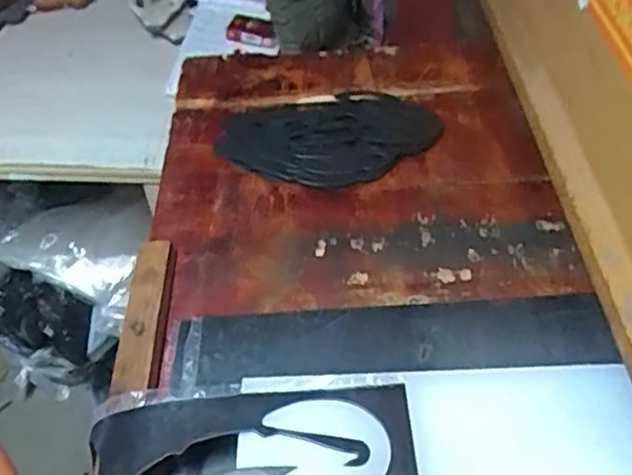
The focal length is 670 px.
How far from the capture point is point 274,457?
51.2 cm

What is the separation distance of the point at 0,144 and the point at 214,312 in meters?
0.693

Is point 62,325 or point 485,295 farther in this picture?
point 62,325

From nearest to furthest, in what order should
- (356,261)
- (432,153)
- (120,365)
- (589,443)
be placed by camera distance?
1. (589,443)
2. (120,365)
3. (356,261)
4. (432,153)

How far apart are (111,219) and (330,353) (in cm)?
84.6

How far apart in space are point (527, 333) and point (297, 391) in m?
0.214

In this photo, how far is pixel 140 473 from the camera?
51.3cm

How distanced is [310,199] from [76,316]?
0.798m

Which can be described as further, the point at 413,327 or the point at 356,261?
the point at 356,261

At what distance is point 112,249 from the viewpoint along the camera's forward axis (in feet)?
4.286

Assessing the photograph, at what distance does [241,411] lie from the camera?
537mm

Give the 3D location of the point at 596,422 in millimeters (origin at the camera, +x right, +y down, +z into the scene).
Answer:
(219, 144, 522)

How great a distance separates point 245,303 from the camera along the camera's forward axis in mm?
662

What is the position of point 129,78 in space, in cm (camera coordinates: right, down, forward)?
(-34.3, -29.3, 123.3)

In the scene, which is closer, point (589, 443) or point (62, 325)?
point (589, 443)

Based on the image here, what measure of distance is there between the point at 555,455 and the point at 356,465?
0.150m

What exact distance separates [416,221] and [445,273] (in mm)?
72

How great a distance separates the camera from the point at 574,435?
51.5cm

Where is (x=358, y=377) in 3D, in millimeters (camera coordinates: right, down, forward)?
(35, 115, 550)

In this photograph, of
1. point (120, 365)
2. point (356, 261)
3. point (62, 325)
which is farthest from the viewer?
point (62, 325)

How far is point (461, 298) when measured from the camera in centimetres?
64.3

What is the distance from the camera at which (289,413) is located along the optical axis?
533 mm

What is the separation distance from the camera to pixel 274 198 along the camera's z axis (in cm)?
75.4
